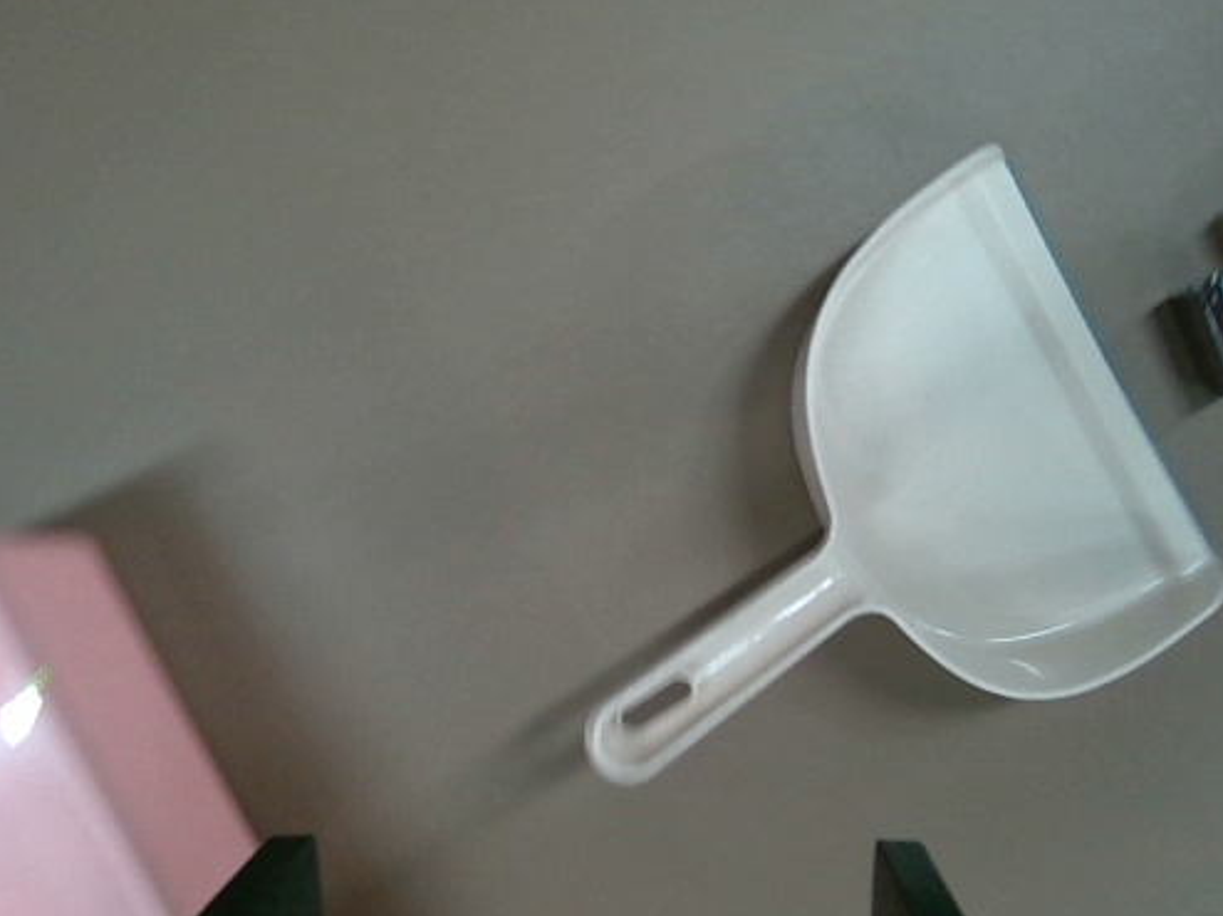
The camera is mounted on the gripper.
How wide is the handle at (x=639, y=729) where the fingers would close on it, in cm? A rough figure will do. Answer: Just about 3 cm.
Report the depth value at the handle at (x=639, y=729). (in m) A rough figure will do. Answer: It's 0.38 m away.
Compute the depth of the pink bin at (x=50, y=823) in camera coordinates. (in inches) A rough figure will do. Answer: Close to 16 in.
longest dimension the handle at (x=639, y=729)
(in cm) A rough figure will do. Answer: It measures roughly 13 cm.
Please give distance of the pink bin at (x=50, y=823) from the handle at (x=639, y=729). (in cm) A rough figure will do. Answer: About 27 cm.
